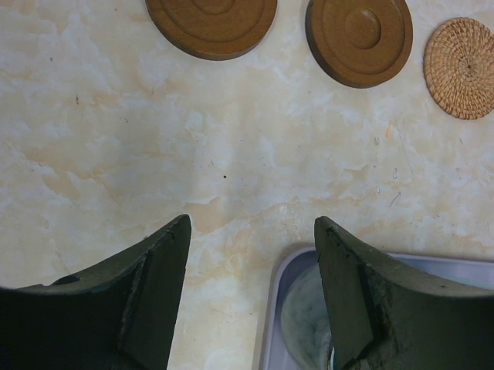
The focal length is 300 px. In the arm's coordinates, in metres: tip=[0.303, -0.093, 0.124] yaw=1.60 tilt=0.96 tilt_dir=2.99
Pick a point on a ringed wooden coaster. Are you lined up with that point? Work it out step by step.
Ringed wooden coaster: at (213, 30)
Where the gripper would land, going straight down: (221, 216)
Gap right in the image ~ -0.010 m
Gap up in the image ~ 0.153 m
Image right, in the arm's axes = (cos(yaw), sin(yaw)) = (cos(1.60), sin(1.60)) = (-0.029, 1.000)
Image up, in the arm's axes = (-sin(yaw), cos(yaw)) = (-1.000, -0.029)
Move = gap right * image right + gap up * image up = -0.010 * (-0.029, 1.000) + 0.153 * (-1.000, -0.029) = (-0.153, -0.014) m
Target = tip + move = (0.303, -0.093) + (-0.153, -0.014) = (0.150, -0.107) m
Distance to move = sqrt((-0.153)**2 + (-0.014)**2) = 0.154 m
Lined up (within 0.02 m)? 0.154 >= 0.02, so no
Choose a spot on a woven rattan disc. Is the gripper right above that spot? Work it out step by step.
Woven rattan disc: at (458, 58)
Where the gripper would land, going straight down: (221, 216)
Gap right in the image ~ 0.247 m
Gap up in the image ~ 0.163 m
Image right, in the arm's axes = (cos(yaw), sin(yaw)) = (cos(1.60), sin(1.60)) = (-0.029, 1.000)
Image up, in the arm's axes = (-sin(yaw), cos(yaw)) = (-1.000, -0.029)
Move = gap right * image right + gap up * image up = 0.247 * (-0.029, 1.000) + 0.163 * (-1.000, -0.029) = (-0.170, 0.242) m
Target = tip + move = (0.303, -0.093) + (-0.170, 0.242) = (0.133, 0.149) m
Distance to move = sqrt((-0.170)**2 + 0.242**2) = 0.296 m
Lined up (within 0.02 m)? 0.296 >= 0.02, so no
